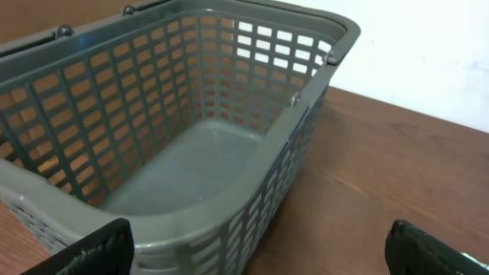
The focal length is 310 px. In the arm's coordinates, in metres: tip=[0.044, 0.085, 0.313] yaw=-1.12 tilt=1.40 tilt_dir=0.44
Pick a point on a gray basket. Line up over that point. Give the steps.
Gray basket: at (148, 108)
Where the gripper would land: below the picture
Gap right in the picture ~ -0.163 m
Gap up in the picture ~ 0.367 m
Picture right, in the arm's axes = (cos(yaw), sin(yaw)) = (cos(-1.12), sin(-1.12)) = (0.436, -0.900)
Picture up, in the arm's axes = (-sin(yaw), cos(yaw)) = (0.900, 0.436)
Move = gap right * picture right + gap up * picture up = -0.163 * (0.436, -0.900) + 0.367 * (0.900, 0.436) = (0.259, 0.307) m
New position = tip + move = (0.044, 0.085) + (0.259, 0.307) = (0.303, 0.392) m
Length of the move = sqrt(0.259**2 + 0.307**2) = 0.402 m
Already lined up (within 0.02 m)? 0.402 >= 0.02, so no
